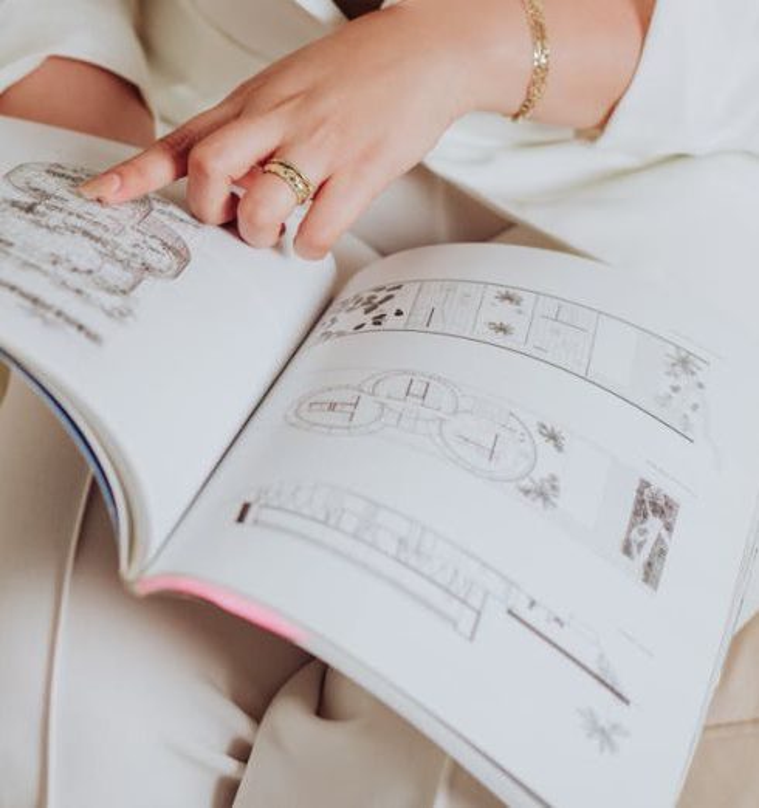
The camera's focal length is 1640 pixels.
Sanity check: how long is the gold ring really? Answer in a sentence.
The physical length of the gold ring comes to roughly 0.020 meters.
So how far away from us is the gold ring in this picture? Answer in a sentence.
Looking through the camera, the gold ring is about 0.596 meters away.
